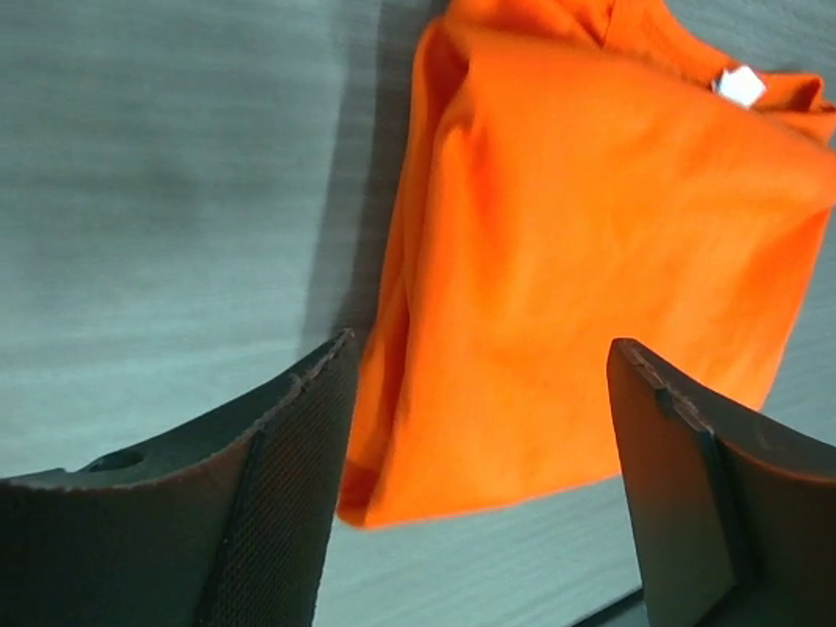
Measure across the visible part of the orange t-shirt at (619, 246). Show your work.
Actual size ≈ 20.4 cm
Edge pixels: (578, 485), (662, 1)
Size in the image = sqrt((662 - 578)^2 + (485 - 1)^2) = 491 px
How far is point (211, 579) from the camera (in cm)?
7.0
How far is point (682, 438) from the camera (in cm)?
9.3
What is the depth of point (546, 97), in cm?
18.4
